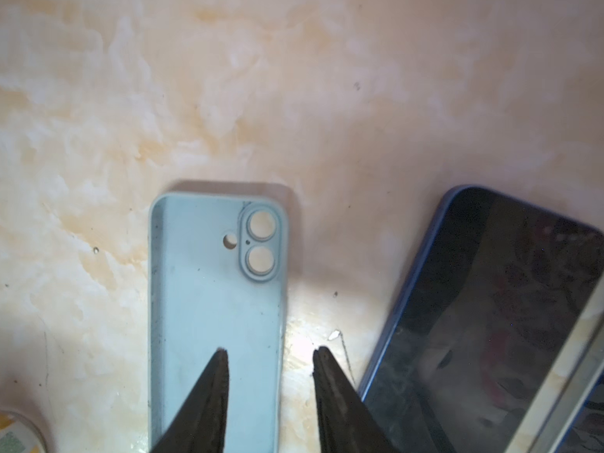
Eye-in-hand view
Give me the depth of point (222, 21).
Options: 7.5 cm | 12.6 cm | 4.5 cm
12.6 cm
Give me the depth of point (149, 66).
Options: 81.3 cm | 23.7 cm | 43.9 cm | 12.8 cm
12.8 cm
Give me the depth of point (361, 175).
Options: 22.3 cm | 13.5 cm | 36.8 cm
13.5 cm
Give me the depth of point (298, 81).
Options: 13.0 cm | 26.3 cm | 107.6 cm | 53.2 cm
13.0 cm
Give me the depth of point (109, 17).
Options: 6.2 cm | 12.5 cm | 3.0 cm
12.5 cm
Give me the depth of point (212, 25).
Options: 12.6 cm | 18.6 cm
12.6 cm
Tell me the distance from the viewpoint to point (349, 89).
Options: 13.0 cm | 6.1 cm
13.0 cm
